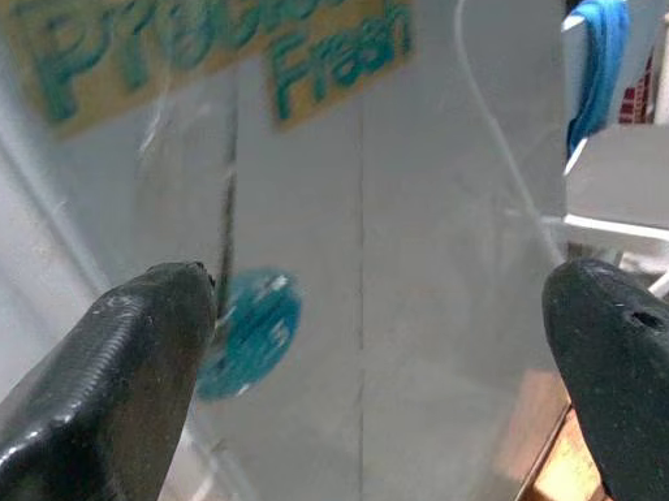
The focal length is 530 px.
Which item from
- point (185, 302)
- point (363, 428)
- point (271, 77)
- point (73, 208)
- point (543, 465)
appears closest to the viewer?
point (185, 302)

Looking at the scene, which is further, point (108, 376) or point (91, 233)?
point (91, 233)

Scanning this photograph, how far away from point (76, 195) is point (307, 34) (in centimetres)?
12.1

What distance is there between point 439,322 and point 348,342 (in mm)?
105

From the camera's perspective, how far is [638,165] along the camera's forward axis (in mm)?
891

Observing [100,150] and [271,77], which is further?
[271,77]

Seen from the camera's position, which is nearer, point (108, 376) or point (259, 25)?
point (108, 376)

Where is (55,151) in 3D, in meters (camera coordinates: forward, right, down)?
(0.167, -0.087, -0.031)

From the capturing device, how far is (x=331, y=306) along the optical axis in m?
0.285

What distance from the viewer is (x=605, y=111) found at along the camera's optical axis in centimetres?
95.3

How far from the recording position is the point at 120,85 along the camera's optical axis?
176 mm

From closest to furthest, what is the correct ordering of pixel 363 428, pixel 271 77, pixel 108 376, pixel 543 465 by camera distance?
1. pixel 108 376
2. pixel 271 77
3. pixel 363 428
4. pixel 543 465

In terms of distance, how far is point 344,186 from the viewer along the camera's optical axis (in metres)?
0.273

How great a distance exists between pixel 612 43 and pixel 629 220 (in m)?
0.322

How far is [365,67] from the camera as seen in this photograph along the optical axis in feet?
0.870

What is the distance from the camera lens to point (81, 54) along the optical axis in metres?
0.165

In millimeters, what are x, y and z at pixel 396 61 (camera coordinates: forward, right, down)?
(283, 34, -101)

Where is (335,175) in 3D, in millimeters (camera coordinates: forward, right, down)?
(266, 1, -38)

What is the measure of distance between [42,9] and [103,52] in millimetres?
20

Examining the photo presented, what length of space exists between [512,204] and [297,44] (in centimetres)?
27.2

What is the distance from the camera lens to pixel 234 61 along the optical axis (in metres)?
0.207

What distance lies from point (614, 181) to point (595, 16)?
0.275 metres

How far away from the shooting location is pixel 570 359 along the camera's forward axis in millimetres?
92
